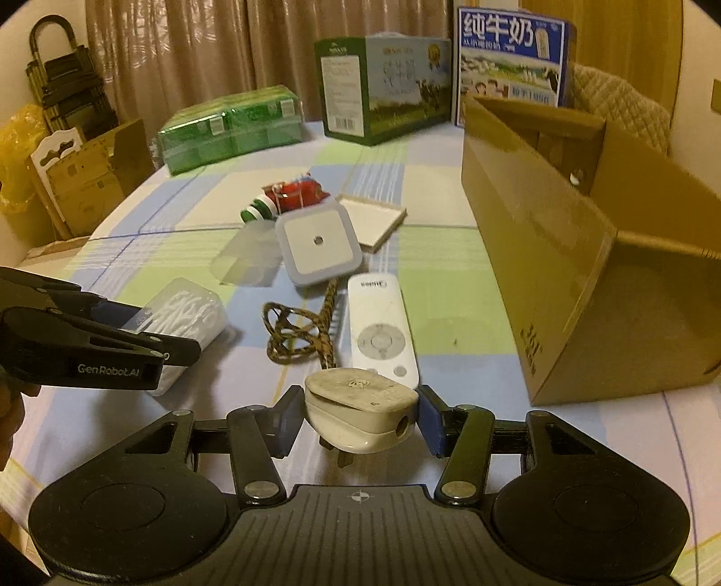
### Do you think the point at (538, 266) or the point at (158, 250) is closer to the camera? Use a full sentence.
For the point at (538, 266) versus the point at (158, 250), closer to the camera is the point at (538, 266).

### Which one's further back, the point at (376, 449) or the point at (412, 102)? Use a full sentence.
Of the point at (376, 449) and the point at (412, 102), the one farther from the camera is the point at (412, 102).

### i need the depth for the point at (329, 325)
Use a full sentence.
Looking through the camera, the point at (329, 325) is about 238mm away.

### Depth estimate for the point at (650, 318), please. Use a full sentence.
The camera is separated from the point at (650, 318) by 129mm.

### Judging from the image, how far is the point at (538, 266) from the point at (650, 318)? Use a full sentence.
Going straight from the point at (538, 266) to the point at (650, 318) covers 77mm.

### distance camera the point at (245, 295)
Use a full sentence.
The range from the camera to the point at (245, 295) is 288mm.

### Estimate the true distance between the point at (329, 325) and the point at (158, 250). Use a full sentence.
In the real scene, the point at (329, 325) and the point at (158, 250) are separated by 270mm, point to point.

